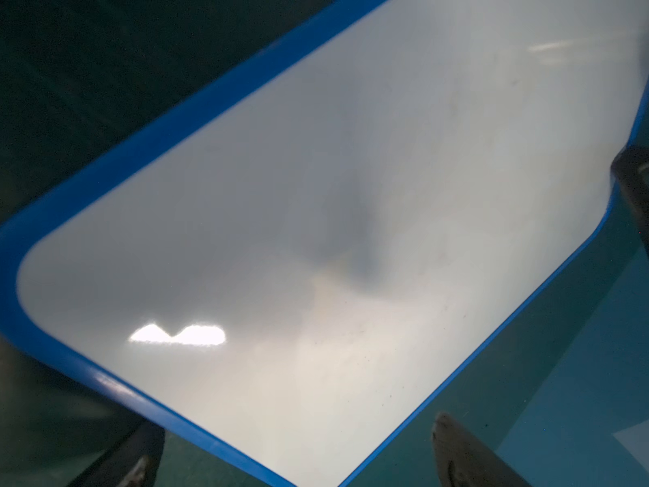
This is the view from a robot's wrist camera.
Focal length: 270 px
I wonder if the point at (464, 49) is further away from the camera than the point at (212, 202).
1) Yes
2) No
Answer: 1
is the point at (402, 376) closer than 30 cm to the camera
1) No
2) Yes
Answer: 2
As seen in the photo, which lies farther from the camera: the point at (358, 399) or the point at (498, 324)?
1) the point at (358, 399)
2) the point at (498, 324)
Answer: 2
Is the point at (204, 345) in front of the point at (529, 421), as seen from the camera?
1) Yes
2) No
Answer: 1
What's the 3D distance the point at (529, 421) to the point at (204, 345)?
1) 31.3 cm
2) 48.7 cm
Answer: 2
